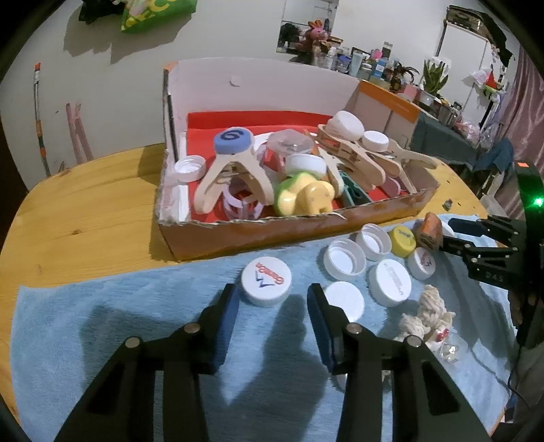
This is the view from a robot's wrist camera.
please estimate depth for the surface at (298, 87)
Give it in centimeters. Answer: around 24.1cm
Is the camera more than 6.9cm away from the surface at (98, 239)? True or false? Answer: true
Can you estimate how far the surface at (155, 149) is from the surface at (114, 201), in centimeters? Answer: around 10.2cm
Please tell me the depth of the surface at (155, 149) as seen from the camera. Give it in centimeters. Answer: around 23.0cm
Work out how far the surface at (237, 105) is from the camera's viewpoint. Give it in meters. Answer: around 0.240m
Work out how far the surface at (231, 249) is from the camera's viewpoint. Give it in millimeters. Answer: around 142mm
